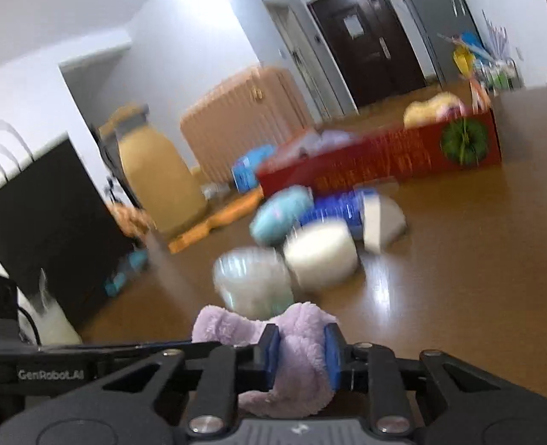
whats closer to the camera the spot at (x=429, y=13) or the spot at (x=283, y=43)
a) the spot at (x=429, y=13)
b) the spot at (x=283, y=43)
a)
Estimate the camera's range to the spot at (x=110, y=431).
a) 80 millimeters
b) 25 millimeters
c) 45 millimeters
c)
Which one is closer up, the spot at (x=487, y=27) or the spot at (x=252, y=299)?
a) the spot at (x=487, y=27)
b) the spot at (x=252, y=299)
b)
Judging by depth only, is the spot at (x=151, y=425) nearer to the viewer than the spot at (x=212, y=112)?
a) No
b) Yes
b)
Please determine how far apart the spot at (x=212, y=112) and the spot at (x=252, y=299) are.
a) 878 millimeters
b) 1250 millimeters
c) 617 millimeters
c)
